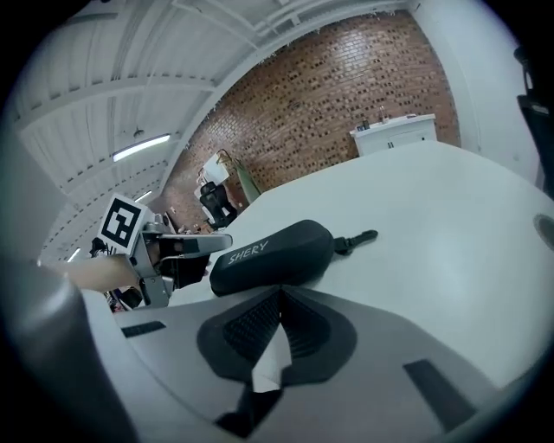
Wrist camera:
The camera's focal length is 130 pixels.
What's the depth of pixel (255, 130) in this frame, in centimetres?
Answer:
Approximately 187 cm.
Please identify which of pixel (279, 182) and pixel (325, 281) is nearest the camera.
Answer:
Pixel (325, 281).
Distance, pixel (304, 215) to pixel (255, 130), in centimetres?
Answer:
Approximately 223 cm.
Find the distance between pixel (304, 215) and the camera. (Unit: centimetres)
Answer:
Approximately 28 cm.
